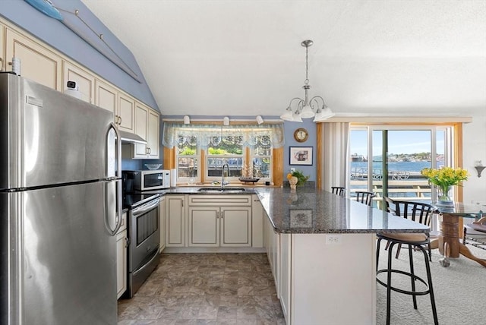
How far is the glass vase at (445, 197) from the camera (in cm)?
301.6
